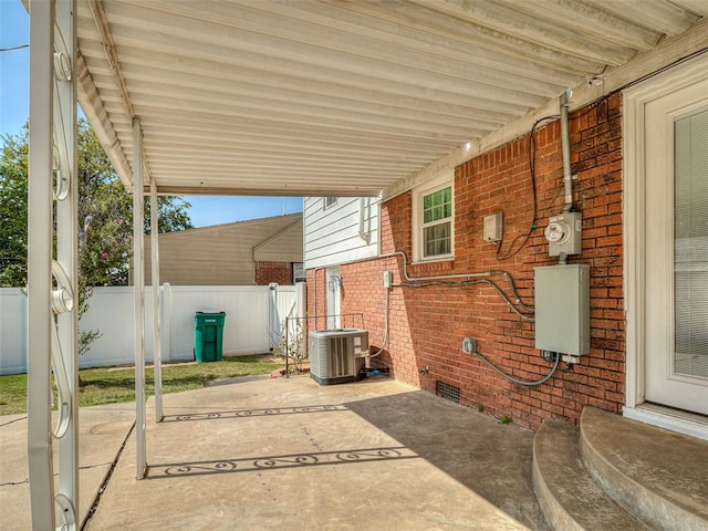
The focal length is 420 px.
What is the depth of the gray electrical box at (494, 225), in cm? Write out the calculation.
Edge pixels: (493, 213), (493, 242)
True size ≈ 30.1 cm
Size in pixels = 242 - 213 = 29 px
Distance = focal length * true size / size in pixels = 420 * 30.1 / 29 = 435.9 cm
